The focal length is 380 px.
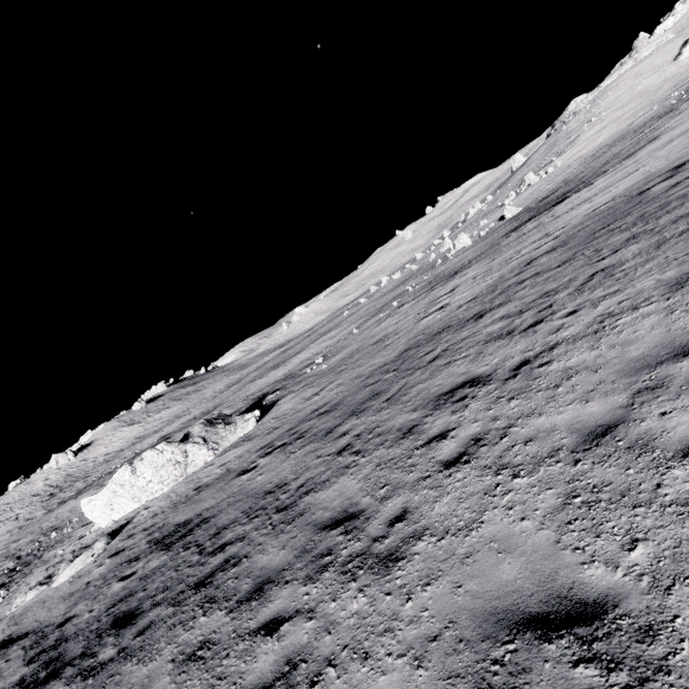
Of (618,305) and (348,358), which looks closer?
(618,305)

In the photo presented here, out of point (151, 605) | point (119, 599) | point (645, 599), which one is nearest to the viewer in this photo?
point (645, 599)

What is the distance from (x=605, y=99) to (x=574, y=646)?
84183 millimetres

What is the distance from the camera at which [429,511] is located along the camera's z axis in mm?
5447

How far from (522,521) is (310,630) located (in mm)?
3001

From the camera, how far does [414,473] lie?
6633 millimetres

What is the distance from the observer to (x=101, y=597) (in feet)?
34.7

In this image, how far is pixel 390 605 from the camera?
14.2 ft

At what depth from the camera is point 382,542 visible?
548 cm

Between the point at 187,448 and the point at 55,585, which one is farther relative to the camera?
the point at 187,448

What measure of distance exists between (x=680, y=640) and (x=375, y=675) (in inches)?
103

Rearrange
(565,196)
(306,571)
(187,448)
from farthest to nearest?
(565,196) → (187,448) → (306,571)

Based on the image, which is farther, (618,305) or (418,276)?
(418,276)

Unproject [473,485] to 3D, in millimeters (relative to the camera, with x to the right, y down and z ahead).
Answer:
(1871, 2042, 5366)

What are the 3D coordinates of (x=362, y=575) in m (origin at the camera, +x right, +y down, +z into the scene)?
(0.25, 3.17, 5.09)

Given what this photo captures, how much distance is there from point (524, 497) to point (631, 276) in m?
6.39

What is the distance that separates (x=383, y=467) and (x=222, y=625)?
373 centimetres

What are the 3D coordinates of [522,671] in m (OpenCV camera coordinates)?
(1.44, 2.64, 2.94)

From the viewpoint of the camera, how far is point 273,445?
1479 cm

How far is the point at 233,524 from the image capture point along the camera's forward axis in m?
9.78

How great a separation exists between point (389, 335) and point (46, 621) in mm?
17398

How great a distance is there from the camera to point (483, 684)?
302 cm

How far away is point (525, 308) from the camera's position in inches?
417
